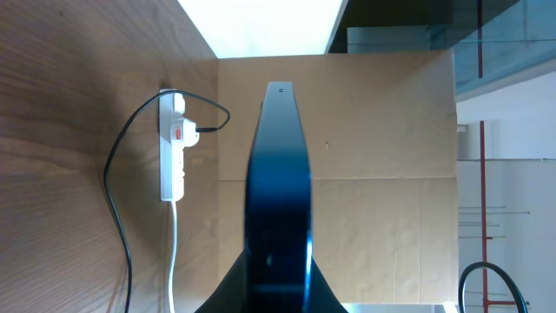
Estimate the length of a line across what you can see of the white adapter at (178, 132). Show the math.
Physical size ~ 20.2 cm
Edge pixels: (178, 94), (178, 199)
Size in pixels = 199 - 94 = 105 px
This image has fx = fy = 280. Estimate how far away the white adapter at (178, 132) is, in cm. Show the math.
Depth = focal length * physical size / size in pixels = 280 * 20.2 / 105 = 53.9 cm
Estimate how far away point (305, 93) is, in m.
0.941
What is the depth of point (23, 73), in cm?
24.5
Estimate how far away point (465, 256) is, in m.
3.047
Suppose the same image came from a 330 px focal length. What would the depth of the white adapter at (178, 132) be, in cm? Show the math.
Depth = focal length * physical size / size in pixels = 330 * 20.2 / 105 = 63.5 cm
